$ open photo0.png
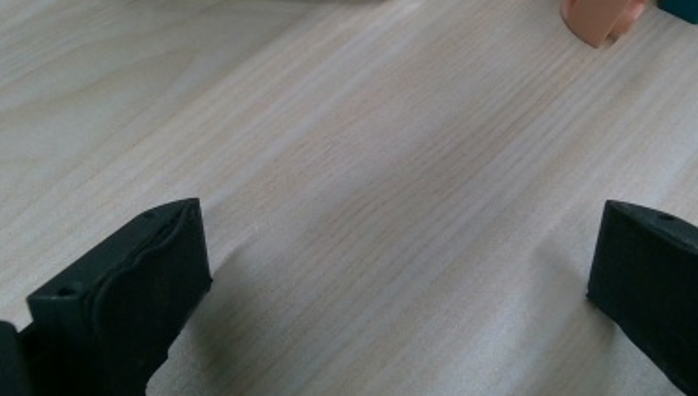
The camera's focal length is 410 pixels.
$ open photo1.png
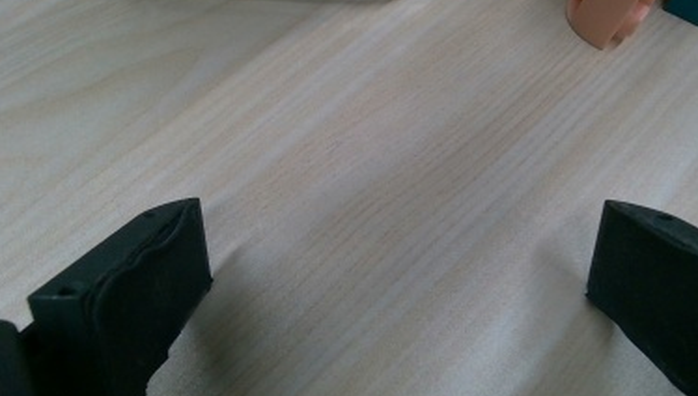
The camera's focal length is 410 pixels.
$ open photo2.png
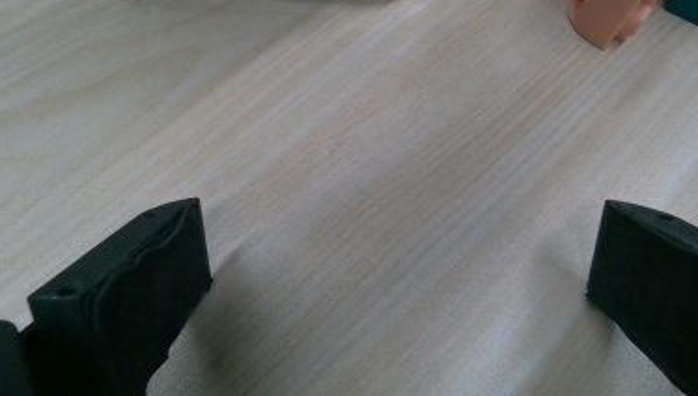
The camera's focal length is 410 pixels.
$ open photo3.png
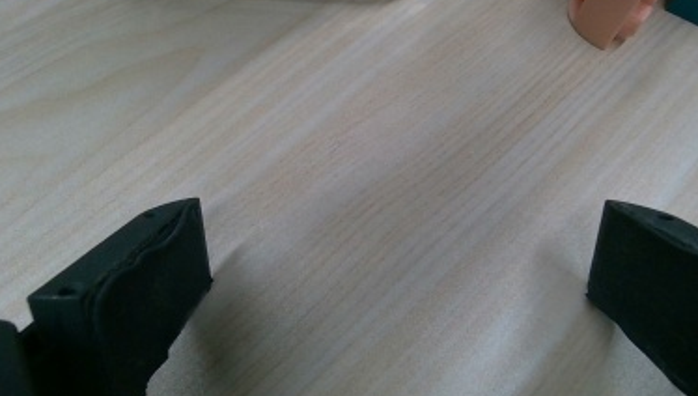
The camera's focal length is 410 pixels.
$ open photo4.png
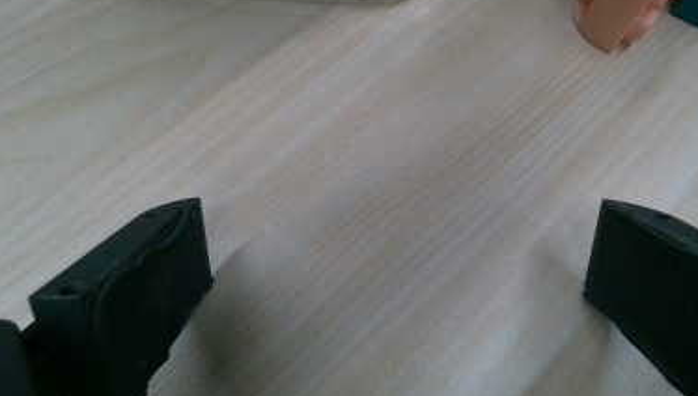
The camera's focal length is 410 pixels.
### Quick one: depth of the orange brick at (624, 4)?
0.119 m

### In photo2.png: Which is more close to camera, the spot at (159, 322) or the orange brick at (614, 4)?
the spot at (159, 322)

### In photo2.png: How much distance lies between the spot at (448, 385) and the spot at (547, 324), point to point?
0.028 m

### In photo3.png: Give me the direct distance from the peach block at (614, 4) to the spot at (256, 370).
0.145 m

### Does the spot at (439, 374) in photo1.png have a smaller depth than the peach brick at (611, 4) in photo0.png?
yes

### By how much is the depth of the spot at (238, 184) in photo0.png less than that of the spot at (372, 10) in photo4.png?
0.028 m

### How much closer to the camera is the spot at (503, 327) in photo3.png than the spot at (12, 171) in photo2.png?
0.023 m

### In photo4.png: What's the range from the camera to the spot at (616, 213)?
0.073 m

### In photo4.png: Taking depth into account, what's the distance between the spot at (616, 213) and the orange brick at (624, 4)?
0.084 m

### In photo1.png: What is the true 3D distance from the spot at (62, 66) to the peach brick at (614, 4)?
0.176 m

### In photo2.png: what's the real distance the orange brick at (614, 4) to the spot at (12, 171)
0.185 m

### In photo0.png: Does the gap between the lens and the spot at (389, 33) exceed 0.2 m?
no

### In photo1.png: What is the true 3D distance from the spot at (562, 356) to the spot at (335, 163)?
0.074 m

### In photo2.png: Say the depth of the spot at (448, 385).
0.090 m

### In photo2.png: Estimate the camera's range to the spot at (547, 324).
0.095 m

